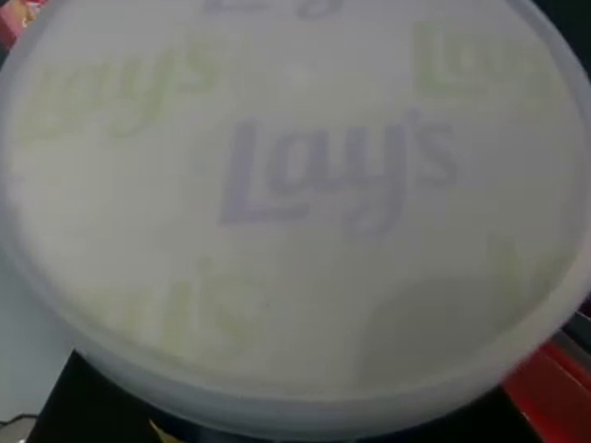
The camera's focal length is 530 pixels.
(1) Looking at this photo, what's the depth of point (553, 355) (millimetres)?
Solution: 232 millimetres
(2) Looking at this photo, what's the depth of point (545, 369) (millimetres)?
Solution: 236 millimetres
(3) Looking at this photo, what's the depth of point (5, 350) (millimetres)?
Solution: 1131 millimetres
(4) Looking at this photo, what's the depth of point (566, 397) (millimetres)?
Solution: 233 millimetres
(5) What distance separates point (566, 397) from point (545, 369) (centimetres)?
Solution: 1.3 centimetres
